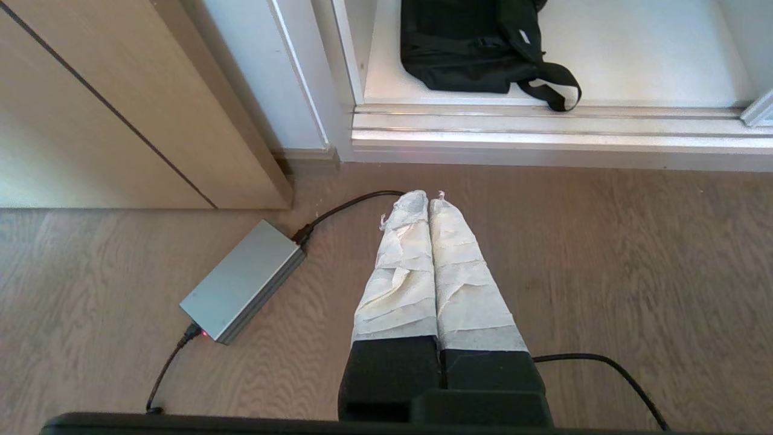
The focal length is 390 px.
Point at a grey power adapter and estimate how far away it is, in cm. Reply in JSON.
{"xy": [243, 281], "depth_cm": 71.4}
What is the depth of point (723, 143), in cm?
74.4
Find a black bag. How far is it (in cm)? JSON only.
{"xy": [471, 40], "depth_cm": 76.7}
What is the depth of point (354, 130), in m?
0.82
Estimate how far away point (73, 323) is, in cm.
77.5
